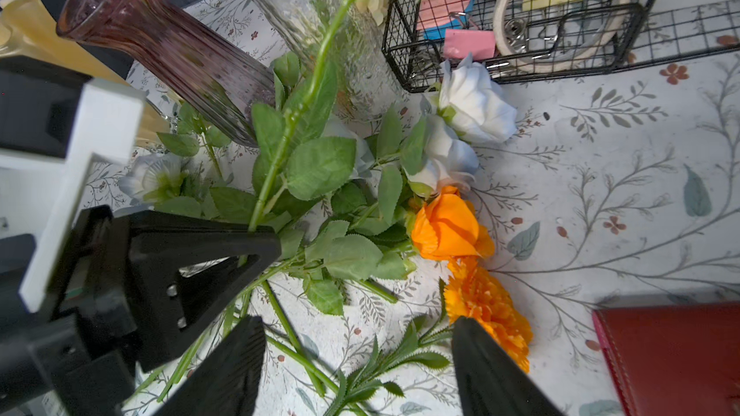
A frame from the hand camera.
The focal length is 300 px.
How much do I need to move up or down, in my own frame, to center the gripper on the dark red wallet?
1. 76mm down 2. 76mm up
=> 1. 76mm down
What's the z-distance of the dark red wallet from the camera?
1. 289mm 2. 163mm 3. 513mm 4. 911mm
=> 2. 163mm
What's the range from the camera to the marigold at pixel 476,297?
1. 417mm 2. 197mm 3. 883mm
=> 2. 197mm
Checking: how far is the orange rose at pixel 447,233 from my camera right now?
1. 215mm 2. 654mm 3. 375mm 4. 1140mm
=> 1. 215mm
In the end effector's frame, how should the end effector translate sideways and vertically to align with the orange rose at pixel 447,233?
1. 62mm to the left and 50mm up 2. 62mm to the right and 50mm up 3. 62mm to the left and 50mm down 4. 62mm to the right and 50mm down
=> 4. 62mm to the right and 50mm down
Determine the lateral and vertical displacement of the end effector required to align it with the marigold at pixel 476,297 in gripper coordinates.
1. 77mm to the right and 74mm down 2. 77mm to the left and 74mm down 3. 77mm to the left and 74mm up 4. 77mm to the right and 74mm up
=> 1. 77mm to the right and 74mm down
